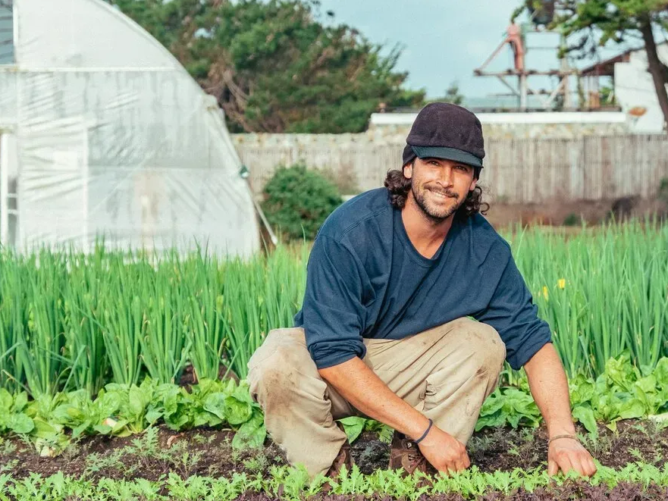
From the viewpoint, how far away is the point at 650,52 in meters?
12.9

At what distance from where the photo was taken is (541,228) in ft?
15.3

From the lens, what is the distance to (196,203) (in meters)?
8.96

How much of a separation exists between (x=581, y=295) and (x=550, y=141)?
12573 millimetres

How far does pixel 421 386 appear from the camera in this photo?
2510 mm

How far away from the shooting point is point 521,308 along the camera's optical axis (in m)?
2.42

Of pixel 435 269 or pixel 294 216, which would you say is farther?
pixel 294 216

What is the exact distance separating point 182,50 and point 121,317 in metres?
19.5

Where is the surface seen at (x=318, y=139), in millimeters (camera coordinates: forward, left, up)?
(15411, 273, 1992)

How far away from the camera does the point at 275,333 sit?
2457 millimetres

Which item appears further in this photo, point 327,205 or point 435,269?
point 327,205

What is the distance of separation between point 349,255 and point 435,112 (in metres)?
0.44

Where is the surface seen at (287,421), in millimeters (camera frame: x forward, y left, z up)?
(2303, 124, -461)

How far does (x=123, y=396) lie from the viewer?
306 cm

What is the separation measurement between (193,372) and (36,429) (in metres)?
1.11

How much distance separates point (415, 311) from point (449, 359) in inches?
6.6

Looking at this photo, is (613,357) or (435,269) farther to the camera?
(613,357)

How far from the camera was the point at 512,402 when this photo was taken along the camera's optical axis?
9.82ft

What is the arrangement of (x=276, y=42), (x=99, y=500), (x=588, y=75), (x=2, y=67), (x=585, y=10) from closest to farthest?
(x=99, y=500) < (x=2, y=67) < (x=585, y=10) < (x=276, y=42) < (x=588, y=75)

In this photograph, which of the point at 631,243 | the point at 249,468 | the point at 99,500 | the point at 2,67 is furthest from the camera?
the point at 2,67

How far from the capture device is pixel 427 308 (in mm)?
2444

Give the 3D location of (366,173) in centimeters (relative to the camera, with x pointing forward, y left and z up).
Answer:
(1528, -58, 138)

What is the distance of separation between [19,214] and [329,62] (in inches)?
585
